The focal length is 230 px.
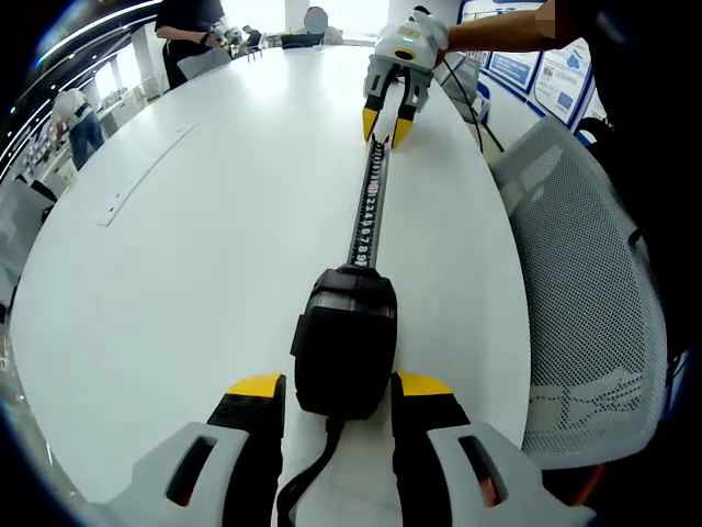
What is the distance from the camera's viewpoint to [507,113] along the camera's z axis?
1701 millimetres

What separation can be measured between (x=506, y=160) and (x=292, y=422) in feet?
1.483

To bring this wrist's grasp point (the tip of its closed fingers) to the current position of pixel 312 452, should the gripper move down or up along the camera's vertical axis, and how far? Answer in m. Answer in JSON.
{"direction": "down", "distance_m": 0.077}

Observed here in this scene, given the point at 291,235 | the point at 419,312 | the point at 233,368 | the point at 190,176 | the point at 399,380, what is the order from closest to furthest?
the point at 399,380, the point at 233,368, the point at 419,312, the point at 291,235, the point at 190,176

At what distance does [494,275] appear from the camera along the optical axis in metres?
0.216

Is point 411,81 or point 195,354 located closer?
point 195,354

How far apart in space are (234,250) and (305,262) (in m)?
0.075

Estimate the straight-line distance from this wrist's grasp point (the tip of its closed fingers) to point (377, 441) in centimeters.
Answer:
7.7

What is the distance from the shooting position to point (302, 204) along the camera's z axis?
0.243 meters

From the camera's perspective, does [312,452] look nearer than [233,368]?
Yes

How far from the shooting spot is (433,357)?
17.5 cm

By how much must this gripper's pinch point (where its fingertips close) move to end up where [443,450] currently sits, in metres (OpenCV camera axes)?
(0.026, -0.003, -0.066)

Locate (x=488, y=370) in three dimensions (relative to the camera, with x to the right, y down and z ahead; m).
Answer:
(0.131, 0.095, 0.169)

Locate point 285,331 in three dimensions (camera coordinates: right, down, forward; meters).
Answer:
(-0.049, 0.051, 0.179)

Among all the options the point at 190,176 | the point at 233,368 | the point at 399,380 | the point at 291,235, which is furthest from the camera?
the point at 190,176

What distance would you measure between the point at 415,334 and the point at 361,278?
0.109 m

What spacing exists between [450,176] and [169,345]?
39.6 centimetres

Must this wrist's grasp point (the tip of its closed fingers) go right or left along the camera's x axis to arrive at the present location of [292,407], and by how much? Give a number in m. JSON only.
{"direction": "left", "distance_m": 0.044}

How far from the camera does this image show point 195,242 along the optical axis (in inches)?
8.39

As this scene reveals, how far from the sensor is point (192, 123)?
0.369m

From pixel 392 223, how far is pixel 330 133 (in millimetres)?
203

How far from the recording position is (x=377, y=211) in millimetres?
235

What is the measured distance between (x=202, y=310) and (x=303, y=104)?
438mm

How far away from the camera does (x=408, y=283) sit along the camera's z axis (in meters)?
0.205

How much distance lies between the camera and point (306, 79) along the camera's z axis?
1.656ft

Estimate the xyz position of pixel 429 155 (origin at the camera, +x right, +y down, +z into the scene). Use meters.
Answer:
(0.129, -0.176, 0.314)

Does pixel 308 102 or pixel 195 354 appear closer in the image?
pixel 195 354
